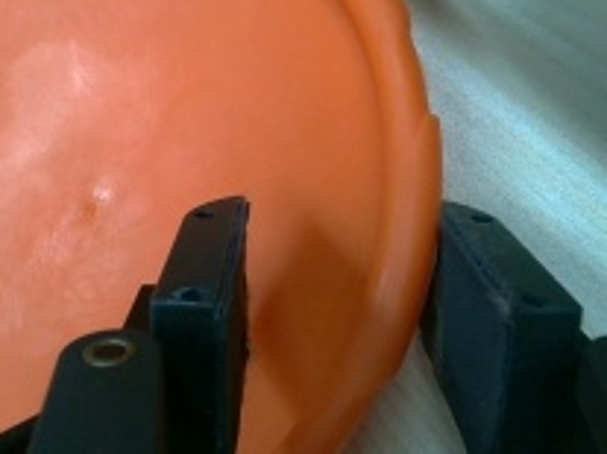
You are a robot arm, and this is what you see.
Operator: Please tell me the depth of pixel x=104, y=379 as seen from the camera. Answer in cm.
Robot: 6 cm
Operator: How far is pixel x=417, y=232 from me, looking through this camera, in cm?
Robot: 8 cm
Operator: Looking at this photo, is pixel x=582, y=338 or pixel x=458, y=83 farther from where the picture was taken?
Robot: Pixel x=458, y=83
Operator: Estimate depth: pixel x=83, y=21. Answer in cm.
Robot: 13 cm
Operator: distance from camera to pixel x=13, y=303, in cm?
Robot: 12 cm
